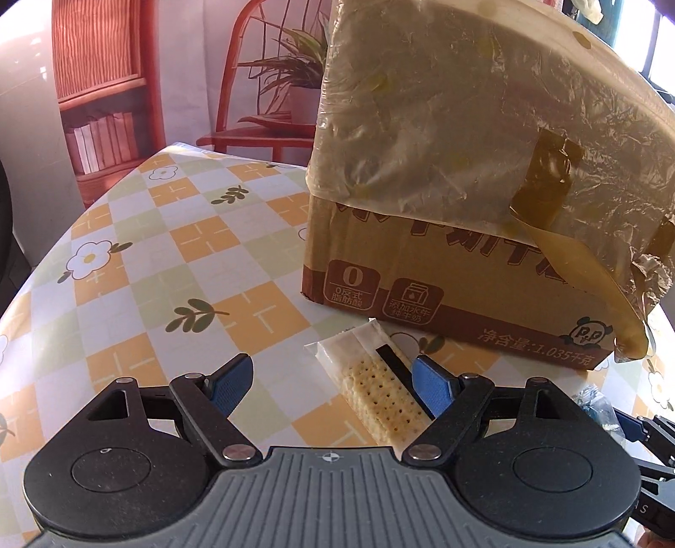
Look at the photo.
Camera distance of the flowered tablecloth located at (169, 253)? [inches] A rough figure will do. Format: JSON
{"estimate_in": 10}
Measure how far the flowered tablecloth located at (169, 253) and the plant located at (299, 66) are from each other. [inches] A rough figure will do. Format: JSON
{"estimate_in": 18}
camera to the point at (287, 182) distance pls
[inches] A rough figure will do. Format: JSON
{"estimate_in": 15}
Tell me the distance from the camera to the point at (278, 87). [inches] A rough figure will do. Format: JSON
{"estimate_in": 20}
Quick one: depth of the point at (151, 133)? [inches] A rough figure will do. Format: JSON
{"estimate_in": 19}
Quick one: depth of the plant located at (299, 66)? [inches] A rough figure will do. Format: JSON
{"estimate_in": 20}
